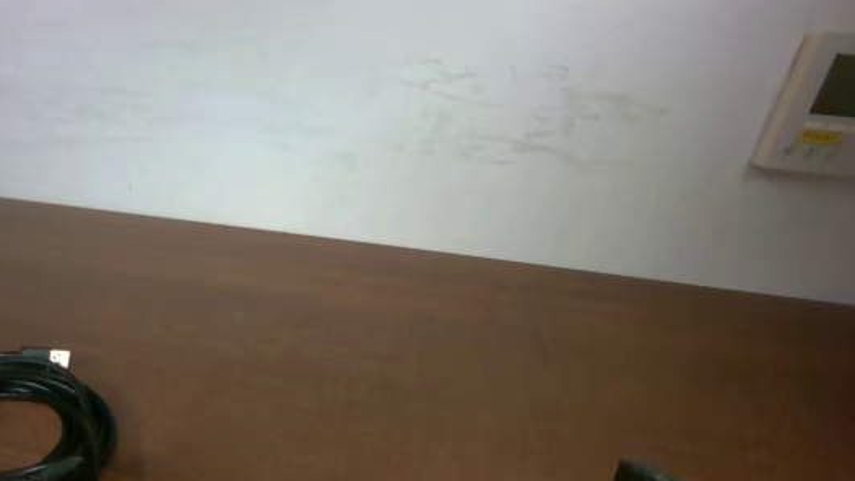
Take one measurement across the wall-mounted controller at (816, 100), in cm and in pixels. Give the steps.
Actual size ≈ 13.4 cm
Endpoints: (816, 34), (816, 173)
Size in the image = 173 - 34 = 139 px
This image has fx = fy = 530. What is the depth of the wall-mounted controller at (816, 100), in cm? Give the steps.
Depth = focal length × actual size / size in the image = 530 × 13.4 / 139 = 51.1 cm
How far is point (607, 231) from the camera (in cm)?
59.9
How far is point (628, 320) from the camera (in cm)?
52.1
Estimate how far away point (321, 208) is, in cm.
63.0
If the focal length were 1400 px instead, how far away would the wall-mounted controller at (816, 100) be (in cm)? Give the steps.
Depth = focal length × actual size / size in the image = 1400 × 13.4 / 139 = 135.0 cm
